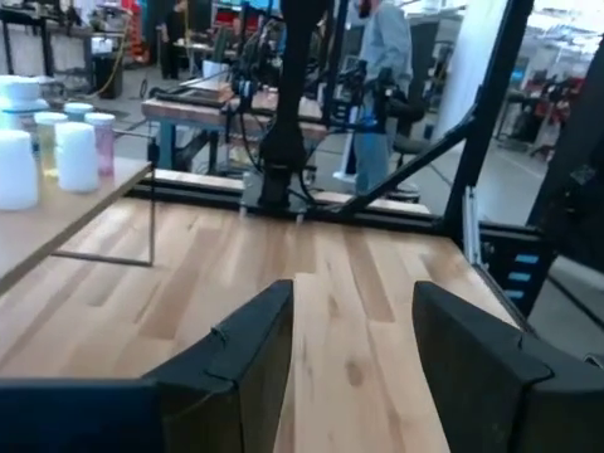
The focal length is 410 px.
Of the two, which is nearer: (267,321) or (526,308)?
(267,321)

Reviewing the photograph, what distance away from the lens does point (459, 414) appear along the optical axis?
0.253 feet

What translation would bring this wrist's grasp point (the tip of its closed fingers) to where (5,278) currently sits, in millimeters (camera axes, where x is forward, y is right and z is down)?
(157, -203, 13)

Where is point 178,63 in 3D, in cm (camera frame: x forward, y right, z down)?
(425.4, -126.8, -167.3)

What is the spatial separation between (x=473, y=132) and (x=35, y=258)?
688mm

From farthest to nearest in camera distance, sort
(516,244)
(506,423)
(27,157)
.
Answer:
(516,244)
(27,157)
(506,423)

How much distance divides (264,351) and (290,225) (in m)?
0.688

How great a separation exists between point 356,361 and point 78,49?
4.733m

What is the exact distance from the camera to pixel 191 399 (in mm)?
43

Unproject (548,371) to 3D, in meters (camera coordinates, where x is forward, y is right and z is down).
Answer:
(0.059, 0.037, 0.022)

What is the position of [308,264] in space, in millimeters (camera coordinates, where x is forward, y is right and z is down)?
(637, 12, 60)

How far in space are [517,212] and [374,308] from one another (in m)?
2.958

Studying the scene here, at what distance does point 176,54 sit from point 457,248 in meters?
4.199

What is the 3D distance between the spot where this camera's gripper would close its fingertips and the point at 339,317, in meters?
0.425

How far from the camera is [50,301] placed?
474mm

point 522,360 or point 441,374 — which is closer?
point 522,360

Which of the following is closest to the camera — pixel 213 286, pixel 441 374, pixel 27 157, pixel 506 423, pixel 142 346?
pixel 506 423

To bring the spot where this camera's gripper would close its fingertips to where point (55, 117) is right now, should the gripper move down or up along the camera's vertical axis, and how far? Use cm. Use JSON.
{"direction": "up", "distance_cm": 12.5}

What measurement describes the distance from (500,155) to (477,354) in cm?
542.7

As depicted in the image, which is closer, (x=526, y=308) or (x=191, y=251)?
(x=191, y=251)

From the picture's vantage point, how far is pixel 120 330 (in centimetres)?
44.6

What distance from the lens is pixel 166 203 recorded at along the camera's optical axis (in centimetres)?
77.5

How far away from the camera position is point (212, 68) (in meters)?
2.303

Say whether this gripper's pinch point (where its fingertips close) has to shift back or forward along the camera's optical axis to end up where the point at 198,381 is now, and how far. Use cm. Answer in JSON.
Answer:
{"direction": "back", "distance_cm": 5.1}

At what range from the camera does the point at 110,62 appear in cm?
425.1

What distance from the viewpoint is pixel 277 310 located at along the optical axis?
8.5 cm

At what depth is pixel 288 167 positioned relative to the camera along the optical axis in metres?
0.767
